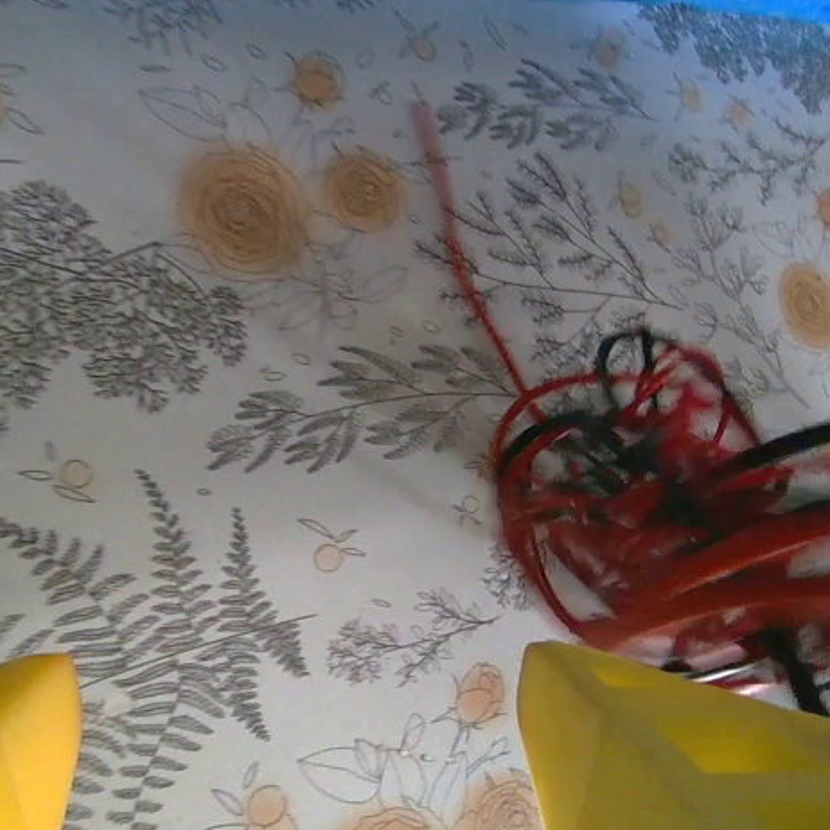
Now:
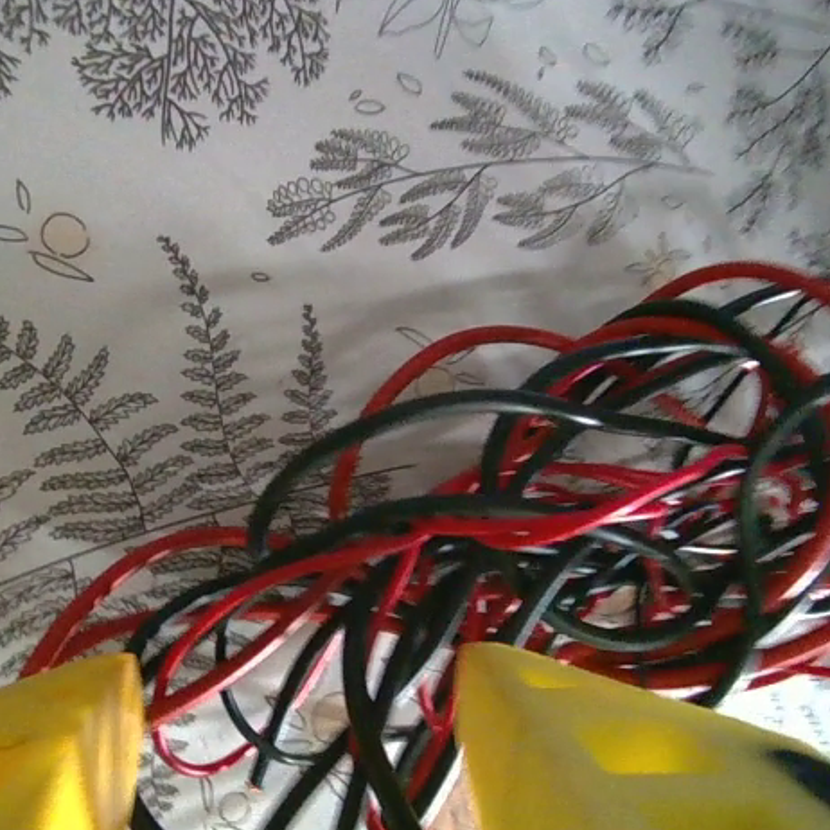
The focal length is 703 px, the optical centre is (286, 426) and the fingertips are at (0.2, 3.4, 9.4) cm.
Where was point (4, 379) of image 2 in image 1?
[36, 569]
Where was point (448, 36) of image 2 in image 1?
[326, 326]
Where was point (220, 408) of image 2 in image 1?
[177, 581]
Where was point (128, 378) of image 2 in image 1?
[116, 564]
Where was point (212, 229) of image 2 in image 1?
[171, 463]
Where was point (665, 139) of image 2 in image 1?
[486, 377]
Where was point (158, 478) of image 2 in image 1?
[136, 631]
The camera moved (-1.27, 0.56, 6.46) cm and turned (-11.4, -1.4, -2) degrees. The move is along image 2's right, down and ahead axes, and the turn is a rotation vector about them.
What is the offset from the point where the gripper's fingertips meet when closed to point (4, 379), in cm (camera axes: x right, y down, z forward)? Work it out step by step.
Same point in image 1: (36, 569)
Lens distortion: small
Without the rotation = (36, 569) rotated by (11.4, 1.4, 2) degrees = (57, 418)
Parallax in x = 57 - 4 = 53 px
Pixels from centre = 57 - 286 = -229 px
Depth = (focal length * move right - pixels from centre * move ahead) / parallax = (703 * (-1.27) - (-229) * 6.46) / 53 = (-892.81 - (-1479.34)) / 53 = 586.53 / 53 = 11.1 cm
Right of the camera = (x - centre x) * depth / focal length = (4 - 286) * 11.1 / 703 = -4.5 cm
Down from the camera = (y - centre y) * depth / focal length = (379 - 426) * 11.1 / 703 = -0.7 cm
From the fingertips = (right, down, depth) - fingertips = (-4.5, -0.7, 11.1) - (0.2, 3.4, 9.4) = (-4.7, -4.1, 1.7) cm
Between the fingers? no
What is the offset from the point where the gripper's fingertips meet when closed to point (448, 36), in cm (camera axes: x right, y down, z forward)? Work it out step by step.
Same point in image 1: (326, 326)
Lens distortion: small
Without the rotation = (326, 326) rotated by (11.4, 1.4, 2) degrees = (352, 179)
Parallax in y = 179 - 36 = 143 px
Pixels from centre = 179 - 426 = -247 px
Depth = (focal length * move down - pixels from centre * move ahead) / parallax = (703 * 0.56 - (-247) * 6.46) / 143 = (393.68 - (-1595.62)) / 143 = 1989.3 / 143 = 13.9 cm
Right of the camera = (x - centre x) * depth / focal length = (448 - 286) * 13.9 / 703 = 3.2 cm
Down from the camera = (y - centre y) * depth / focal length = (36 - 426) * 13.9 / 703 = -7.7 cm
From the fingertips = (right, down, depth) - fingertips = (3.2, -7.7, 13.9) - (0.2, 3.4, 9.4) = (3.0, -11.1, 4.5) cm
Between the fingers? no
